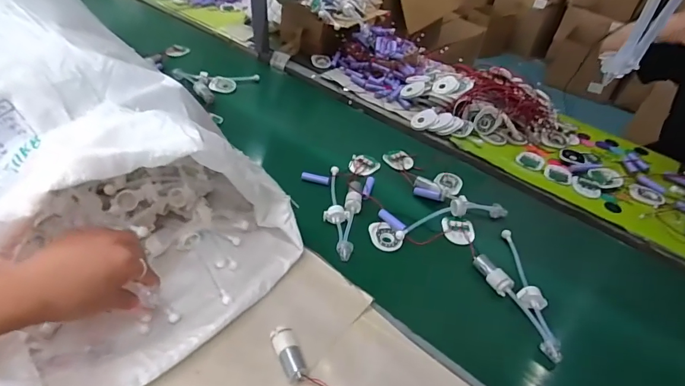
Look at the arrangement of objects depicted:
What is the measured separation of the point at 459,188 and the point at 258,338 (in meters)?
0.456

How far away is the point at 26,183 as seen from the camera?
374mm

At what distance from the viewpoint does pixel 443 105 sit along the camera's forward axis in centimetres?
91.0

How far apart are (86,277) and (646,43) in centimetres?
45.2

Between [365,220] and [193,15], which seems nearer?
[365,220]

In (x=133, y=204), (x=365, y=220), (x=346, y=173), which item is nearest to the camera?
(x=133, y=204)

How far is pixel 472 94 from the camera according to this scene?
891mm

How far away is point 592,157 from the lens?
856 millimetres

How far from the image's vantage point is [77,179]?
37.0 centimetres

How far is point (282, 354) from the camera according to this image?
0.458 meters

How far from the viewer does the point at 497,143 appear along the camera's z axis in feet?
2.822

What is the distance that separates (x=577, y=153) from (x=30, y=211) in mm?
928

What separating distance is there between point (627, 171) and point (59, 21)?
3.323ft

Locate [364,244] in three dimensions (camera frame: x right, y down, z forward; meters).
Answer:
(0.035, 0.084, 0.658)

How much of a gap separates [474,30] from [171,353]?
262.4 centimetres

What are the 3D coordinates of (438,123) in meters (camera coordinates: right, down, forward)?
(0.210, -0.151, 0.881)

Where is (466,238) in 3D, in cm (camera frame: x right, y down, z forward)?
(19.9, 7.3, 64.3)

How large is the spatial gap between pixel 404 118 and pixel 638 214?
0.487 metres

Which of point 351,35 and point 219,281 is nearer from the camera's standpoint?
point 219,281

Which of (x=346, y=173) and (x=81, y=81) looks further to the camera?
(x=346, y=173)

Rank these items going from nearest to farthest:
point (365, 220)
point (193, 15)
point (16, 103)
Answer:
1. point (16, 103)
2. point (365, 220)
3. point (193, 15)

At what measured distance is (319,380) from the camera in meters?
0.447

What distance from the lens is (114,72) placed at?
1.618 ft
